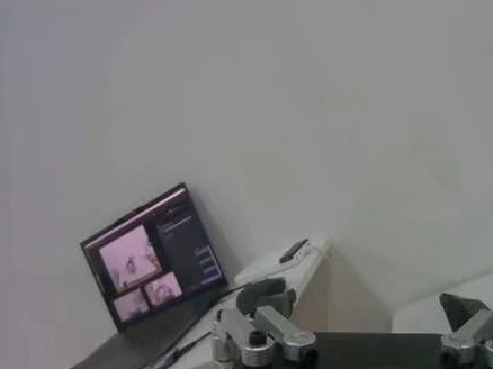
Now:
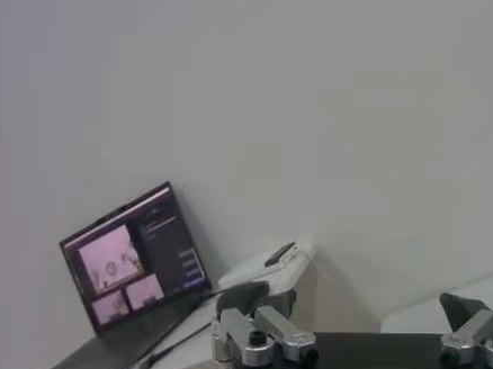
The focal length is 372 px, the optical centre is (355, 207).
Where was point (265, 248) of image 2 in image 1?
[279, 245]
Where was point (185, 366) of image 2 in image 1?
[209, 359]
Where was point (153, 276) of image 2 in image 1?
[171, 274]
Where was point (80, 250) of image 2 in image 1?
[100, 250]
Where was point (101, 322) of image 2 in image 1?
[123, 319]
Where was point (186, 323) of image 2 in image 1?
[206, 319]
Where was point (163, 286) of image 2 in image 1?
[181, 283]
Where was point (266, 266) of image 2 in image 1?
[280, 262]
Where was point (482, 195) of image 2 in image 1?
[490, 189]
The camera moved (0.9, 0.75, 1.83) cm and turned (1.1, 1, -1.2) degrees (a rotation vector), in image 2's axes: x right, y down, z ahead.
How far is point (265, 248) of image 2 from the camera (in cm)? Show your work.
In image 1: (279, 245)
Lens distortion: small
Corrected for the turn = (279, 245) rotated by (-1.1, -1, 1.2) degrees = (271, 251)
Shift in x = 271 − 265 = 6 px, too small to triangulate
Estimated depth ≈ 79.1 cm
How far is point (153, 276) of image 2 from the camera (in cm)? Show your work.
In image 1: (171, 274)
Lens distortion: small
Corrected for the turn = (171, 274) rotated by (-1.1, -1, 1.2) degrees = (161, 278)
Shift in x = 161 − 153 = 8 px, too small to triangulate
Estimated depth ≈ 81.7 cm
